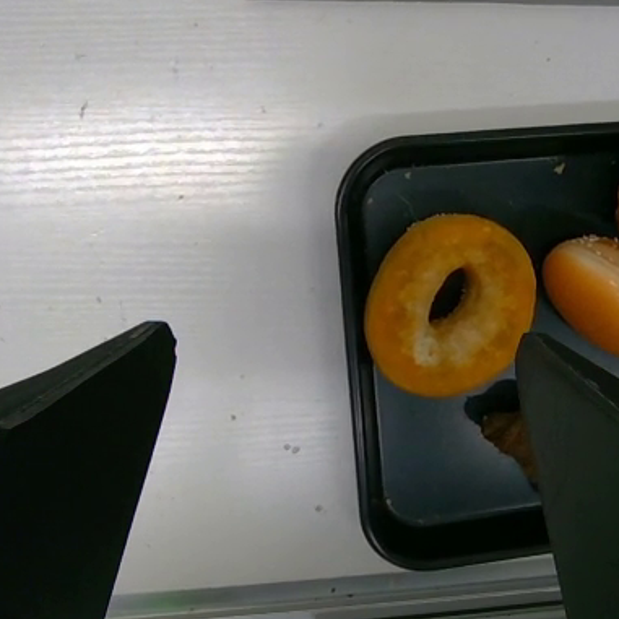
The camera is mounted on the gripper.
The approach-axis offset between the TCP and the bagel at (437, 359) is 89 millimetres.
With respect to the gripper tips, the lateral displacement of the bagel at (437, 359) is 41 millimetres to the right.
